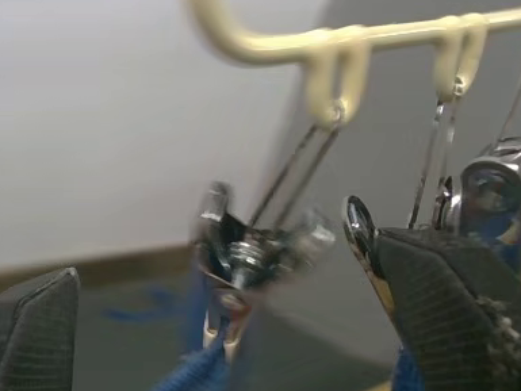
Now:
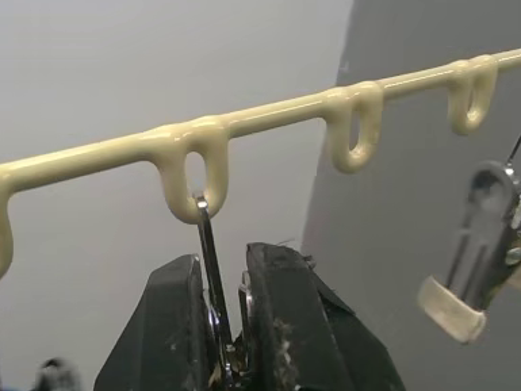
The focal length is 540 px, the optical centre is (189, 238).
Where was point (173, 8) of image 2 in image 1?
out of view
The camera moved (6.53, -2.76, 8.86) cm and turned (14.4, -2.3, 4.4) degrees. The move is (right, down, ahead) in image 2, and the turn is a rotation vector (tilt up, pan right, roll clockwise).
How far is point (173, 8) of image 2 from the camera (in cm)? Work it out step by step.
Match in image 1: out of view, so can't triangulate
Depth ≈ 69.0 cm
